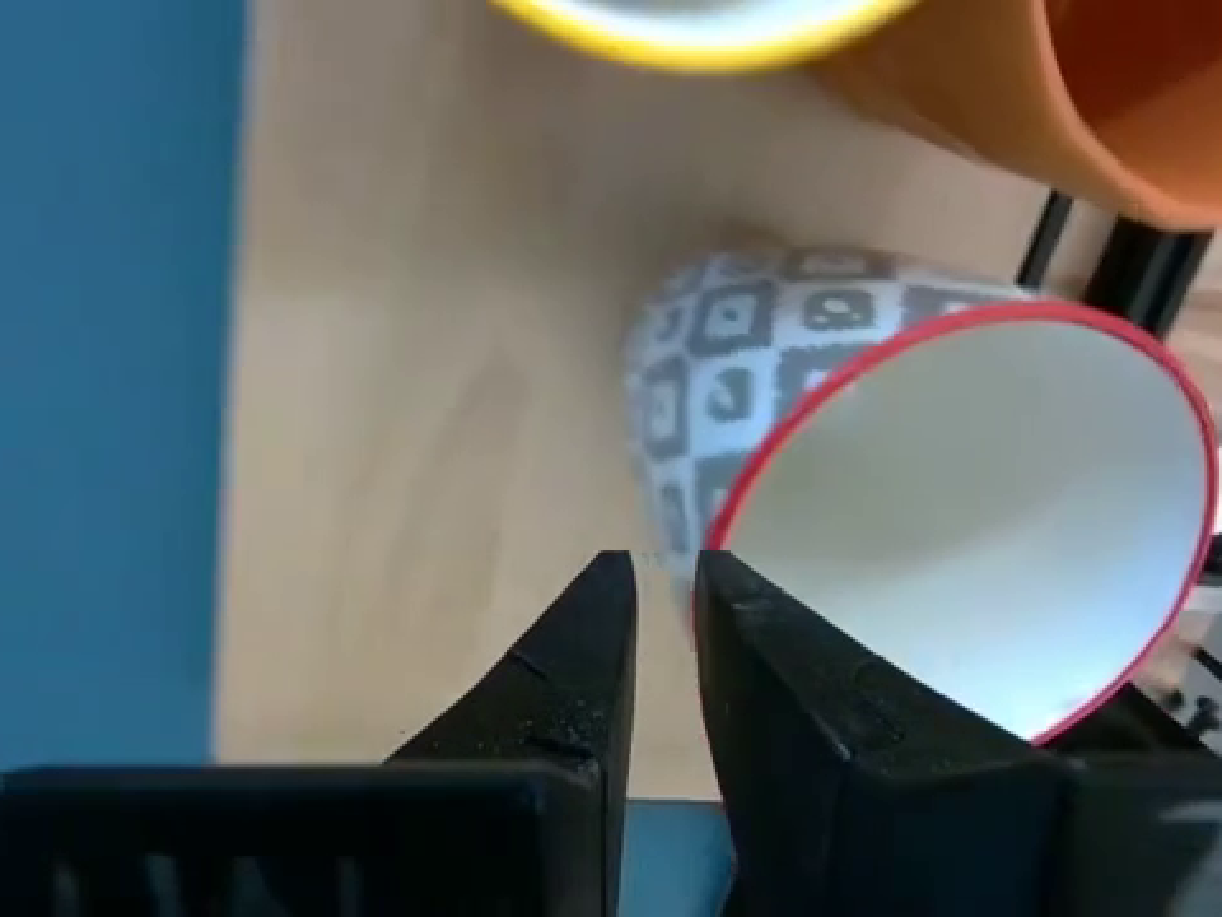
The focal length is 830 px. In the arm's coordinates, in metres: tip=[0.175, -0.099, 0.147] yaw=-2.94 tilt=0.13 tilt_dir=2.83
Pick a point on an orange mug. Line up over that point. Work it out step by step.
Orange mug: pixel (1195, 103)
Spot straight below the gripper: (599, 342)
Gap right in the image ≈ 0.103 m
Gap up in the image ≈ 0.061 m
Image right, in the arm's axes = (cos(yaw), sin(yaw)) = (cos(-2.94), sin(-2.94)) = (-0.980, -0.200)
Image up, in the arm's axes = (-sin(yaw), cos(yaw)) = (0.200, -0.980)
Move = gap right × image right + gap up × image up = 0.103 × (-0.980, -0.200) + 0.061 × (0.200, -0.980) = (-0.089, -0.080) m
New position = tip + move = (0.175, -0.099) + (-0.089, -0.080) = (0.086, -0.179) m
Distance to move = √((-0.089)² + (-0.080)²) = 0.120 m
Lined up before moving (within 0.02 m)? 0.120 ≥ 0.02, so no
